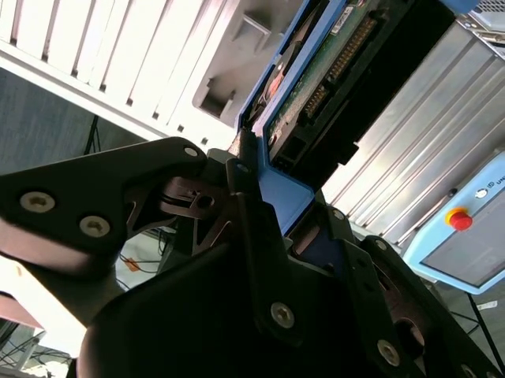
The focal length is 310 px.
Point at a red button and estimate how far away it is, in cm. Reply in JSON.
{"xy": [460, 220], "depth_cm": 47.4}
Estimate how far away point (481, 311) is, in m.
1.92
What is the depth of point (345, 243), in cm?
10.2
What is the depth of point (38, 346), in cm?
194.6
